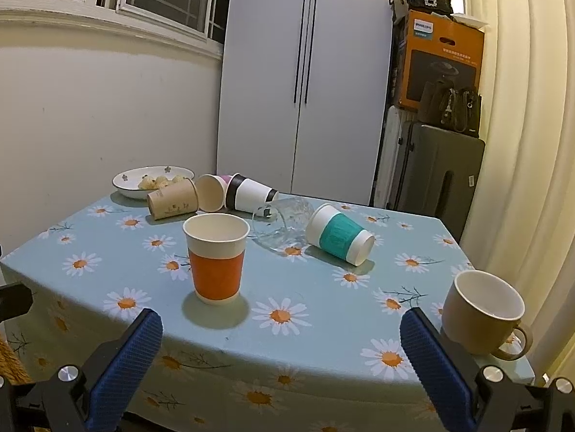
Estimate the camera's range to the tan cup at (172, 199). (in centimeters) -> 52.0 cm.
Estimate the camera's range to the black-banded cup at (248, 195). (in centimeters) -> 56.2 cm.
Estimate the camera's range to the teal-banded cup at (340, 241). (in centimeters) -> 43.0 cm.
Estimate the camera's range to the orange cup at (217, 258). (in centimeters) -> 30.2 cm.
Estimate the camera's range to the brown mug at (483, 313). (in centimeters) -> 24.0 cm.
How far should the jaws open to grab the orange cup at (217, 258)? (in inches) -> 2.4 in.
